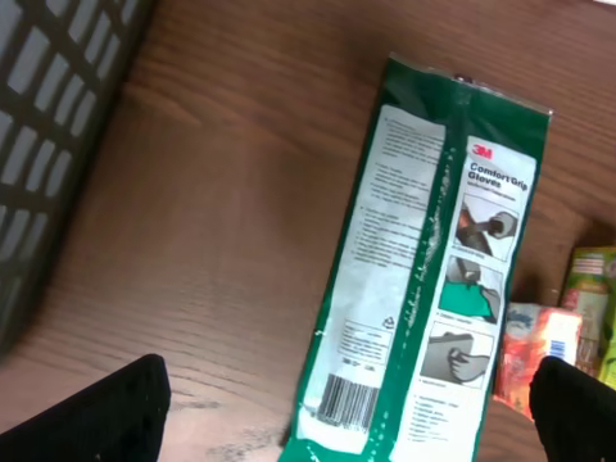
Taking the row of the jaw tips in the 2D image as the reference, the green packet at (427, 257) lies above it.
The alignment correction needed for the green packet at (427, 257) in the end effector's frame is 0.058 metres right and 0.075 metres down.
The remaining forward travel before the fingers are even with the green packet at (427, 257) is 0.187 metres.
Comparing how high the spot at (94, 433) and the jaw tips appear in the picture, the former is lower.
